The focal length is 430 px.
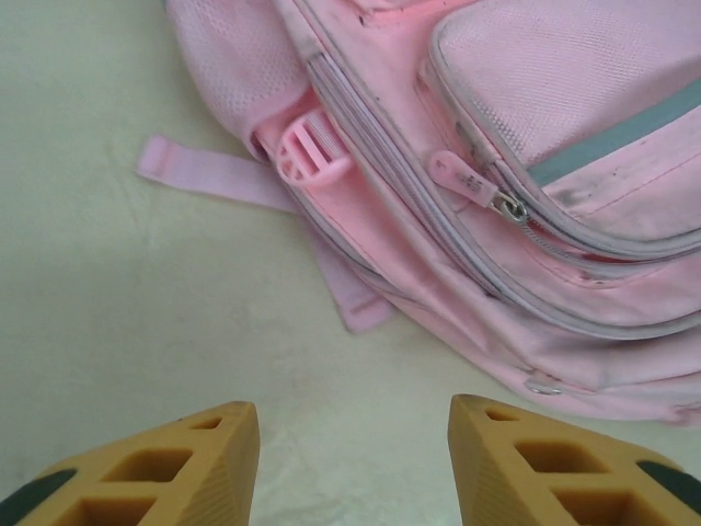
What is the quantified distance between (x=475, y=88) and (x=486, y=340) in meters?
0.108

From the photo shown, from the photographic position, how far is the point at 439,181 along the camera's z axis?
0.171 metres

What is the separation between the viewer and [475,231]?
175 mm

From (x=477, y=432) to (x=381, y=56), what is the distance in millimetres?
164

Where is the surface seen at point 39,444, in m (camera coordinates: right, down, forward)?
(-0.124, 0.073, 0.172)

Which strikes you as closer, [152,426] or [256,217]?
[152,426]

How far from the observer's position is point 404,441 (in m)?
0.203

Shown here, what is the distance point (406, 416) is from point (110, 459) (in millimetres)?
161

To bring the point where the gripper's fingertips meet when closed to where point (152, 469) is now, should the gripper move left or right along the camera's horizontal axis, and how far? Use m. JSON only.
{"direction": "left", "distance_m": 0.036}

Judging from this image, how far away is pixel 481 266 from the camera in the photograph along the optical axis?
0.171 m

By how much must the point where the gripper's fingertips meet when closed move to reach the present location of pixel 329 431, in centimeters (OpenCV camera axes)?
(-1.0, 4.3, 10.5)

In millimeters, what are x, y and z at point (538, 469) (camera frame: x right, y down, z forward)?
(33, 36, 73)

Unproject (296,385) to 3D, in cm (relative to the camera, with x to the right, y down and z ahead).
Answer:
(-2.4, 5.7, 20.2)

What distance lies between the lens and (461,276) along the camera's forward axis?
176mm

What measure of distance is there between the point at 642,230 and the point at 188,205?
20.8cm

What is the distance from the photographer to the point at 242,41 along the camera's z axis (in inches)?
7.37

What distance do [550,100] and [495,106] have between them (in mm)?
27

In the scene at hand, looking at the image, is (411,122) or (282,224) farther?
(282,224)

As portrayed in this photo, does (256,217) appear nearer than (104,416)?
No

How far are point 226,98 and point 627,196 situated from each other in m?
0.175

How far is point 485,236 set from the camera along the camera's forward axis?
6.91 inches

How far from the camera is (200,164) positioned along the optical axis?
0.228 meters

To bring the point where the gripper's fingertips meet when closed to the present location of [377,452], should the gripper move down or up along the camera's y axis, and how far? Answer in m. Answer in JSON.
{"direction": "down", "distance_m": 0.053}

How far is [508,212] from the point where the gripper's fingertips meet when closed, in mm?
108

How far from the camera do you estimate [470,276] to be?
176 mm
